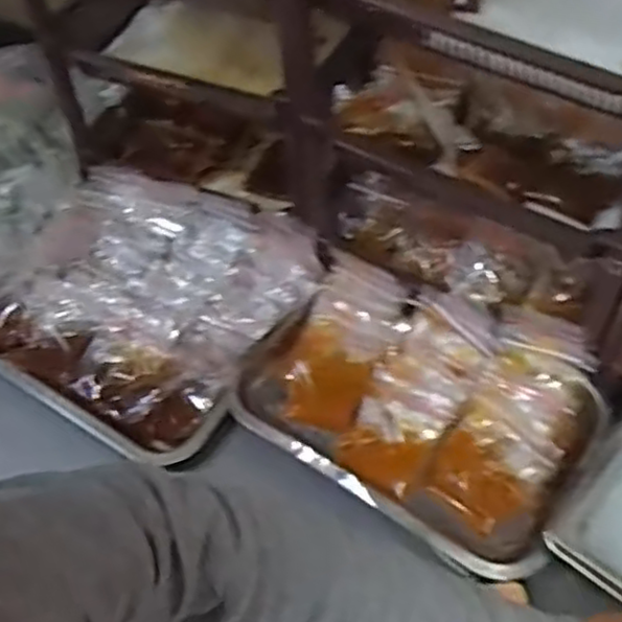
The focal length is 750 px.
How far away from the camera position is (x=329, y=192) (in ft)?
2.47

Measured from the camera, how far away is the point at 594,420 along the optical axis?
61.4 centimetres

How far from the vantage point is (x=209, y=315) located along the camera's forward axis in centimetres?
70.6

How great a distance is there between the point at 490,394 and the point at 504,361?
5.5 centimetres

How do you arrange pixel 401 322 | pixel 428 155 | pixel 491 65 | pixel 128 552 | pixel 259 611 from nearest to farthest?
pixel 128 552 → pixel 259 611 → pixel 491 65 → pixel 428 155 → pixel 401 322

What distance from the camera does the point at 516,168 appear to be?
61.4cm

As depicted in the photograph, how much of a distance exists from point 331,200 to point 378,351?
167 mm

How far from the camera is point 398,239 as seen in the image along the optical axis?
74.4 centimetres

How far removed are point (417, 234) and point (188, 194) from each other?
0.24m

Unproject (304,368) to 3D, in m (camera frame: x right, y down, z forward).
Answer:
(-0.005, 0.051, 0.674)

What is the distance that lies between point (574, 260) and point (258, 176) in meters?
0.35

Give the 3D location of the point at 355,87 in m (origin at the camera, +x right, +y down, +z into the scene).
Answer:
(0.038, -0.189, 0.628)

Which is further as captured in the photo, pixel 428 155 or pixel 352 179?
pixel 352 179

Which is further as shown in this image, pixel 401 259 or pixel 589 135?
pixel 401 259

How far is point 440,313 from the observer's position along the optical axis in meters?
0.67

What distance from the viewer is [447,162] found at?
61.8cm

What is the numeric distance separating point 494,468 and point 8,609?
401mm

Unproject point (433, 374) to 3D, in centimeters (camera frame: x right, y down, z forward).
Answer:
(10.7, 5.6, 66.0)

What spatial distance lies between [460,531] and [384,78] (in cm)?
37.4

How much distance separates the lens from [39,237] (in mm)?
727

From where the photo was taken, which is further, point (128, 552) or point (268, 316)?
point (268, 316)

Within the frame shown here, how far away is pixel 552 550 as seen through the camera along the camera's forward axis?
53.6 cm

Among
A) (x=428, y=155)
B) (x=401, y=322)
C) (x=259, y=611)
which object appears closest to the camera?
(x=259, y=611)
